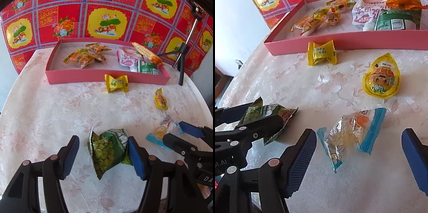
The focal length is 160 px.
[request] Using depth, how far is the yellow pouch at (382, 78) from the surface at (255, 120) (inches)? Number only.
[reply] 5.0
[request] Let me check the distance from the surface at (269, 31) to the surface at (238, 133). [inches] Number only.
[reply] 20.5
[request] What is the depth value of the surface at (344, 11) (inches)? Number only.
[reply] 10.2
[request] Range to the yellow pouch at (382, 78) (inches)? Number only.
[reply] 5.3
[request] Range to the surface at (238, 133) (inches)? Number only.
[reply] 4.6
